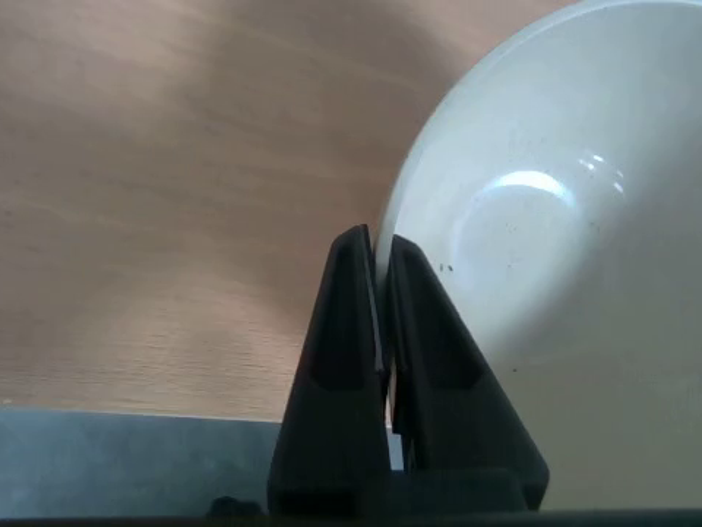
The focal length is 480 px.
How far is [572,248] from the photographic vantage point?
0.170 meters

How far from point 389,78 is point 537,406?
0.515 feet

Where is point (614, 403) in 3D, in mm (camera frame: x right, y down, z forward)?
(87, 46, 157)

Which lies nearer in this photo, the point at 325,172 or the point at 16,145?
the point at 16,145

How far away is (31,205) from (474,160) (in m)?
0.141

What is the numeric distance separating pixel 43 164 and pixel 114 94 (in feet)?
0.119

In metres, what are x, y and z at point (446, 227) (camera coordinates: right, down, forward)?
(0.031, -0.012, 0.156)

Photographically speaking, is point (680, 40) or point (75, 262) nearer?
point (680, 40)

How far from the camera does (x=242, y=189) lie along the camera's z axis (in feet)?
0.597

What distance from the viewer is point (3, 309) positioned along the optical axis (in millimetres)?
140

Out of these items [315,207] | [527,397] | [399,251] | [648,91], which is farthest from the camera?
[315,207]

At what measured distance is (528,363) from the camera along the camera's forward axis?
16.8 cm

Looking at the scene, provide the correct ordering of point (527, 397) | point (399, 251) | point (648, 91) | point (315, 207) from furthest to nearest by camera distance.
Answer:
point (315, 207) → point (527, 397) → point (648, 91) → point (399, 251)

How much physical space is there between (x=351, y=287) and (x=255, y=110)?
0.409 feet

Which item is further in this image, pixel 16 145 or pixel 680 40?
pixel 16 145

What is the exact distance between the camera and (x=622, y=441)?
150 mm

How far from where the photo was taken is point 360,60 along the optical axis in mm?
221

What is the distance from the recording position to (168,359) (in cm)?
15.7

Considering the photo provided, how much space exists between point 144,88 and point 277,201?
2.50 inches

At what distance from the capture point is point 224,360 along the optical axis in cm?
16.5

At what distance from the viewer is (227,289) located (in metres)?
0.171

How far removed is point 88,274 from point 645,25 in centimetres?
17.2

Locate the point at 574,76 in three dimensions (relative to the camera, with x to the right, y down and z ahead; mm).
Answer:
(60, -51, 130)
